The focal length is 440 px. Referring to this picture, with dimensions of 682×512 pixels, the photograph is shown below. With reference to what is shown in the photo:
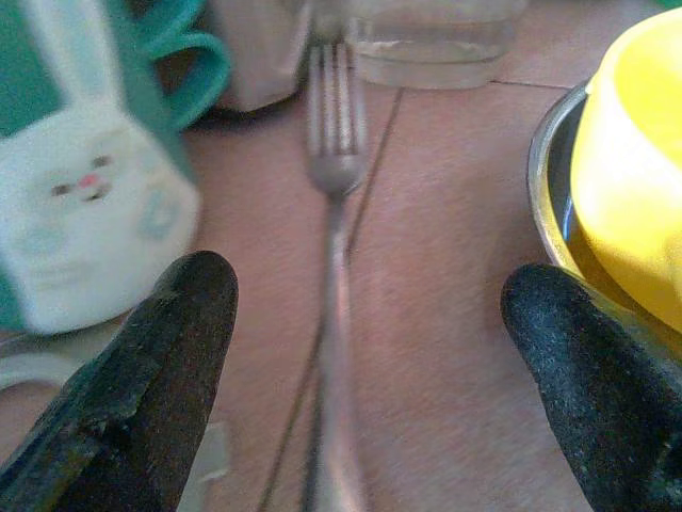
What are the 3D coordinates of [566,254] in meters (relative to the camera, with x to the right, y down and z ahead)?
(0.054, 0.000, 0.103)

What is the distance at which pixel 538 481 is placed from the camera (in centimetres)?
10.0

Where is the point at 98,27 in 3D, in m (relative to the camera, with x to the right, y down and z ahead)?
(-0.049, -0.046, 0.085)

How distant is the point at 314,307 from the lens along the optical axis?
13.2 cm

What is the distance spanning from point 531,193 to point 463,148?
6.6cm

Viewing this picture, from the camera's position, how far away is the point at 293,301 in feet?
0.44

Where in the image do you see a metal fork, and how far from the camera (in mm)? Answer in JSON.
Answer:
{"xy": [334, 204], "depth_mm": 158}

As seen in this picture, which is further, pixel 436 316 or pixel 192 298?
pixel 436 316

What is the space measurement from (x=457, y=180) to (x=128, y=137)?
11.3cm

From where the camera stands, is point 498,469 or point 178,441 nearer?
point 178,441

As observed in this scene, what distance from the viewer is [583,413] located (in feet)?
0.24

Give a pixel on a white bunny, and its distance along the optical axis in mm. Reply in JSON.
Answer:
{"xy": [76, 204], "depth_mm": 94}

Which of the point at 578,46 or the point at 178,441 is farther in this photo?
the point at 578,46

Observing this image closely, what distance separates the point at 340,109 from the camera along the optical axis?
188 mm

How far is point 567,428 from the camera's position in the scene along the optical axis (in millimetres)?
77

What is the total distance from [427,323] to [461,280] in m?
0.02

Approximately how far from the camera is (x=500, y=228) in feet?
0.48

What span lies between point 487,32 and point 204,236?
6.14 inches

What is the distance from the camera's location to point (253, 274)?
141 mm
